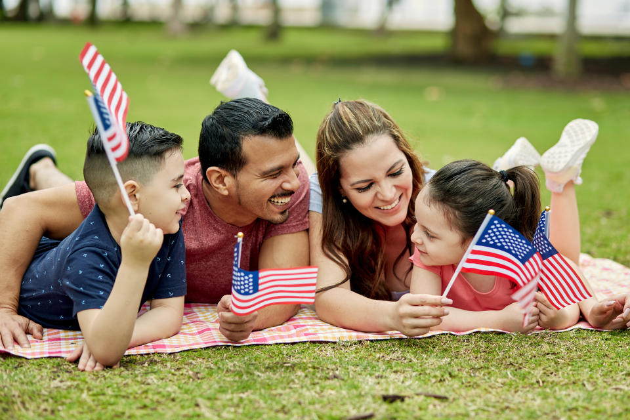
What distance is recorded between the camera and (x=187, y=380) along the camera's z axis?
3.00 metres

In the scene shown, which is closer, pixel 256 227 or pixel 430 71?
pixel 256 227

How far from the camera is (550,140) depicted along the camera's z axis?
32.5ft

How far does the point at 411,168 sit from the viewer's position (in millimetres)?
4070

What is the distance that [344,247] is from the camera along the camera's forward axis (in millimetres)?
3941

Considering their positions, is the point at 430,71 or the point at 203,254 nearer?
the point at 203,254

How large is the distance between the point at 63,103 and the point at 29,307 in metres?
8.87

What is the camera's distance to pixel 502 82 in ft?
53.8

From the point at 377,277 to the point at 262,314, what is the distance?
0.69 metres

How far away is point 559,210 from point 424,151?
4717 millimetres

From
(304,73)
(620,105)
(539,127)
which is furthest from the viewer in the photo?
(304,73)

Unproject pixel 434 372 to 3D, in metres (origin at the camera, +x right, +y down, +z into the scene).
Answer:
(0.50, 0.68, 3.10)

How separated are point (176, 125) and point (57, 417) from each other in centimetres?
776

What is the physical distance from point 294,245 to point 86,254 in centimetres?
112

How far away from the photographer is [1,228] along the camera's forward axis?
374 centimetres

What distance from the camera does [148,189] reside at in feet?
10.8

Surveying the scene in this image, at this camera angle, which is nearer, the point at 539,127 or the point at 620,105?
the point at 539,127

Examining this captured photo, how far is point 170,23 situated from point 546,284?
90.4 ft

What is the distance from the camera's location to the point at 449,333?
11.8ft

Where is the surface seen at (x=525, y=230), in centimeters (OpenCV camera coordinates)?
(109, 11, 383)

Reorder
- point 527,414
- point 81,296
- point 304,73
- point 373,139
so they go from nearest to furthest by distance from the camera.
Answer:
point 527,414 < point 81,296 < point 373,139 < point 304,73

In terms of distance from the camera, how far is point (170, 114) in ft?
36.2

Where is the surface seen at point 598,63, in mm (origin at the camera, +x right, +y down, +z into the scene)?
(7381, -3814, 19234)
